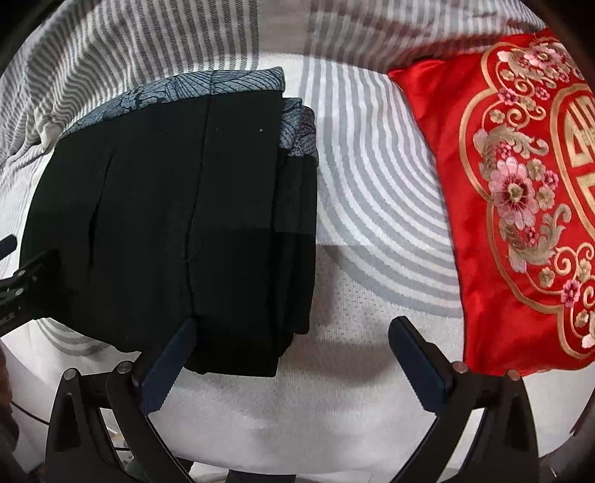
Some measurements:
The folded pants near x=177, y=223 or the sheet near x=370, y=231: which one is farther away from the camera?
The sheet
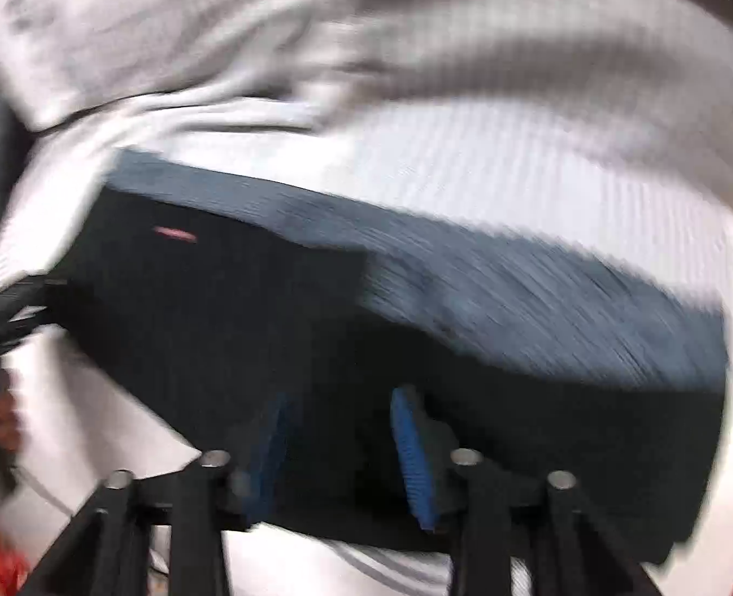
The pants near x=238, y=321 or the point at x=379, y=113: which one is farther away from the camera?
The point at x=379, y=113
